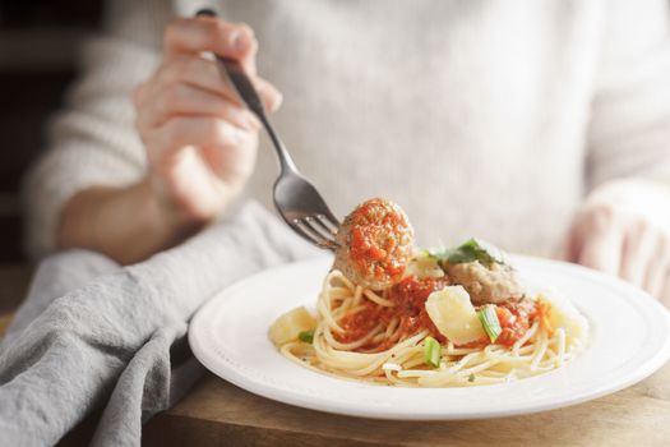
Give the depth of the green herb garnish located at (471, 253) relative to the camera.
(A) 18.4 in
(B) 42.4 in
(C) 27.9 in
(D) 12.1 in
C
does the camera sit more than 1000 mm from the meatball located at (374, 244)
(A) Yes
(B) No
B
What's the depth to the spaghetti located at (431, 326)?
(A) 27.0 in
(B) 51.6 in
A
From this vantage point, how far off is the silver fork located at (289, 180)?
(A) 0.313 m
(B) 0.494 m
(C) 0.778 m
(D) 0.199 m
C
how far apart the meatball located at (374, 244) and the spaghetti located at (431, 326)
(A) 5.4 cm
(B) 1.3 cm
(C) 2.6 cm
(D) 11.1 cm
A
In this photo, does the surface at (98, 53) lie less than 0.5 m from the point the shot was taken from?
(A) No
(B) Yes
A
